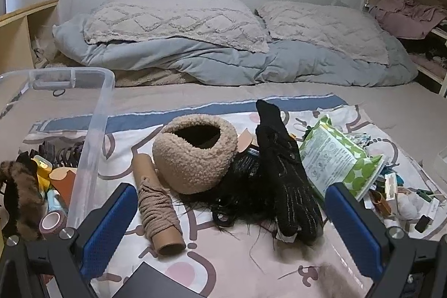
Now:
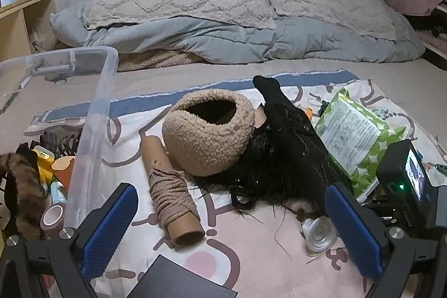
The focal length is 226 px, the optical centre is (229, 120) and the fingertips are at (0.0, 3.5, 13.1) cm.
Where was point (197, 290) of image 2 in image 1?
[175, 296]
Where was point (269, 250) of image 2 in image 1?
[243, 265]
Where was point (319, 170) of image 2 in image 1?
[297, 194]
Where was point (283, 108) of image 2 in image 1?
[272, 131]
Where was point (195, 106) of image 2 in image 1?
[183, 129]
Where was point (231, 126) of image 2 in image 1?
[214, 151]
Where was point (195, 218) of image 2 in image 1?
[178, 232]
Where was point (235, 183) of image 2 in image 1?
[217, 203]
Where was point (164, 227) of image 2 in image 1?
[149, 238]
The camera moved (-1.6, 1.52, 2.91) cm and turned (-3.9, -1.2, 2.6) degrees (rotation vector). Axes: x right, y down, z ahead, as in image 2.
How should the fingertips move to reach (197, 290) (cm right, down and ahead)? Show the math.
In image 1: (175, 296)
Lens distortion: too large to triangulate
Depth by eye ≈ 17.6 cm
Right of the camera ≈ -3.3 cm
Down from the camera ≈ 17.0 cm
From the fingertips = (right, down, depth) - fingertips = (-3.3, 17.0, 17.6) - (0.0, 3.5, 13.1) = (-3.3, 13.5, 4.5) cm
Between the fingers? no
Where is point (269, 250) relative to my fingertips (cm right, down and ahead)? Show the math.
In image 1: (243, 265)
Lens distortion: too large to triangulate
Depth by eye ≈ 25.4 cm
Right of the camera ≈ 5.1 cm
Down from the camera ≈ 16.9 cm
From the fingertips = (right, down, depth) - fingertips = (5.1, 16.9, 25.4) - (0.0, 3.5, 13.1) = (5.1, 13.4, 12.3) cm
Between the fingers? no
